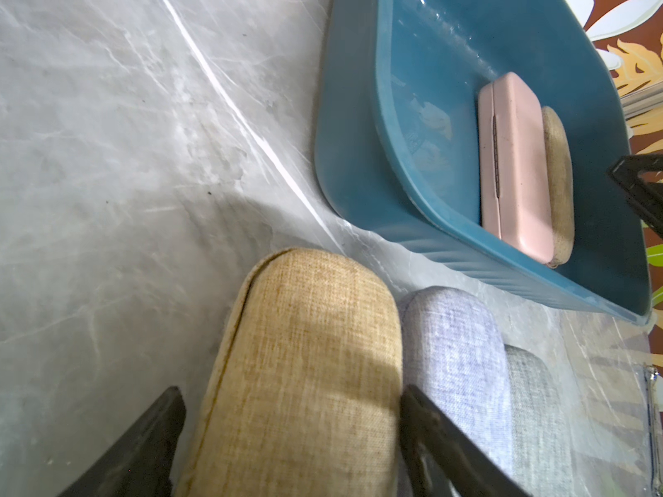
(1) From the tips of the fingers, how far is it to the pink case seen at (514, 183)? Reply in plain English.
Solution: The gap from the gripper tips to the pink case seen at (514, 183) is around 25.6 centimetres.
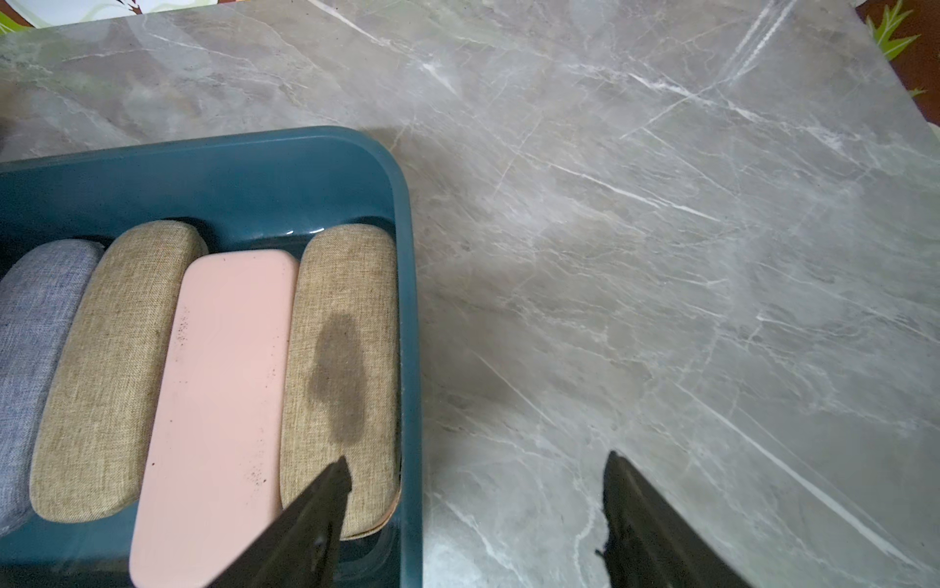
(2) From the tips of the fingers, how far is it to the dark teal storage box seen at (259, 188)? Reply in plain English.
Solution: The gap from the gripper tips to the dark teal storage box seen at (259, 188) is around 20.6 centimetres.
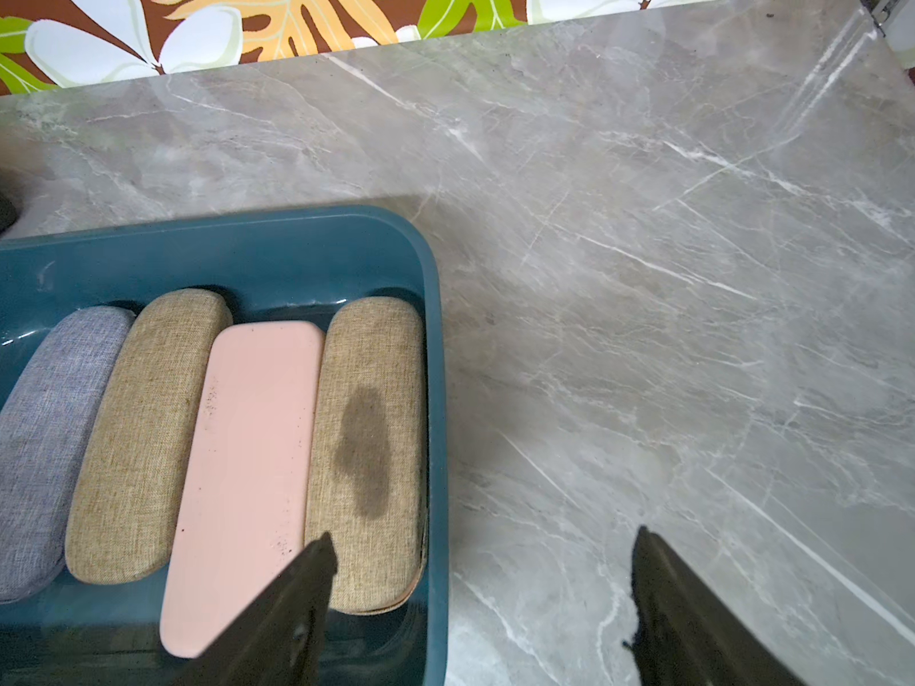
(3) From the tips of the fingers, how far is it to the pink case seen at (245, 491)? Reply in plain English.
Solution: The gap from the gripper tips to the pink case seen at (245, 491) is around 16.8 centimetres.
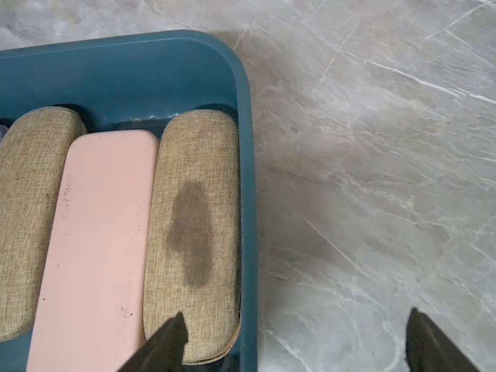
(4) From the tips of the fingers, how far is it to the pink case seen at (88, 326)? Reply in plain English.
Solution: The gap from the gripper tips to the pink case seen at (88, 326) is around 15.4 centimetres.
